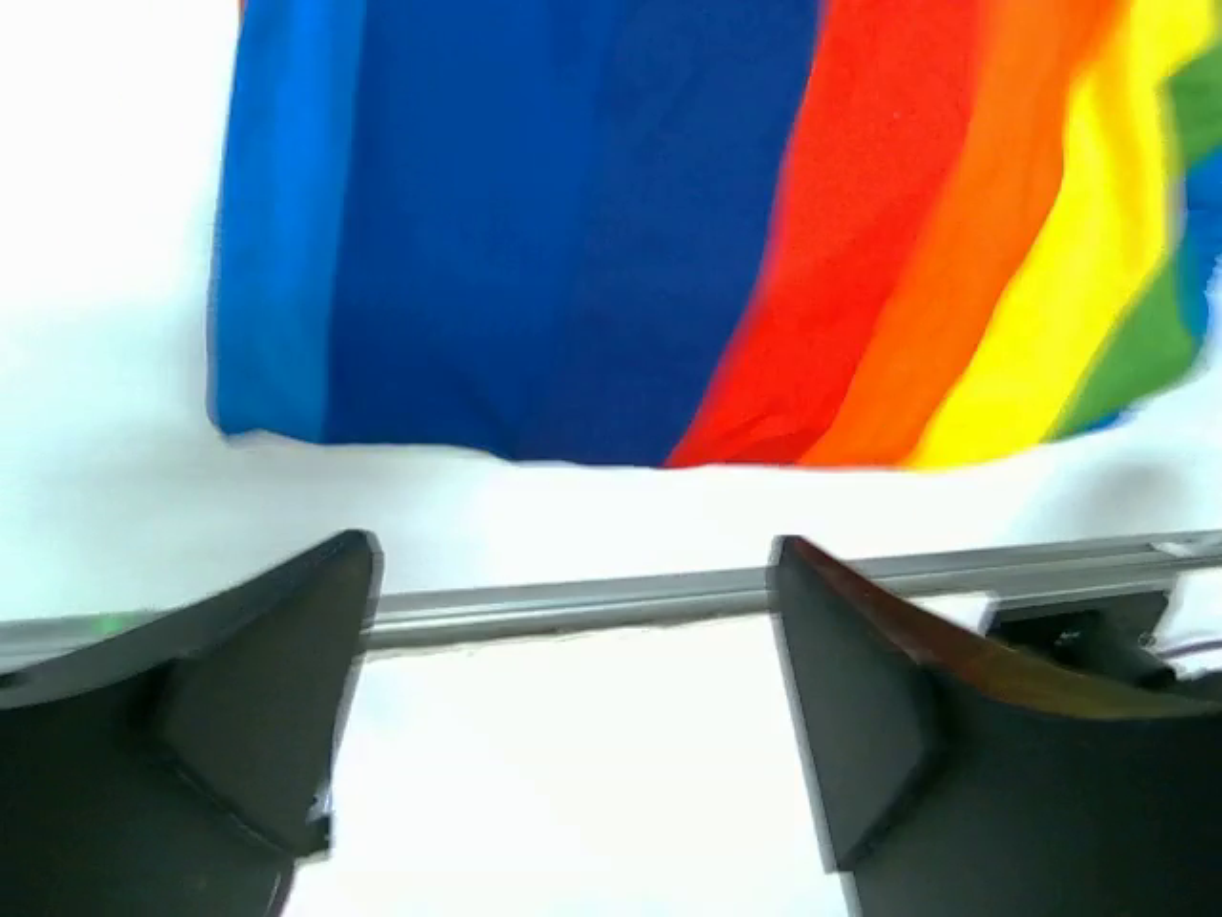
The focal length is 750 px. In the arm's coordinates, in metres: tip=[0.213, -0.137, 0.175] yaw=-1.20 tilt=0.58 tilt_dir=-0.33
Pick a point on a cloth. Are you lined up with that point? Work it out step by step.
Cloth: at (888, 234)
Going straight down, the gripper lands at: (423, 345)
Offset right in the picture ≈ 0.193 m
Offset up in the picture ≈ 0.031 m
Picture right, in the arm's axes = (cos(yaw), sin(yaw)) = (cos(-1.20), sin(-1.20)) = (0.362, -0.932)
Picture up, in the arm's axes = (-sin(yaw), cos(yaw)) = (0.932, 0.362)
Move = offset right × picture right + offset up × picture up = 0.193 × (0.362, -0.932) + 0.031 × (0.932, 0.362) = (0.099, -0.169) m
Target = tip + move = (0.213, -0.137) + (0.099, -0.169) = (0.312, -0.306) m
Distance to move = √(0.099² + (-0.169)²) = 0.196 m
Lined up (within 0.02 m)? 0.196 ≥ 0.02, so no
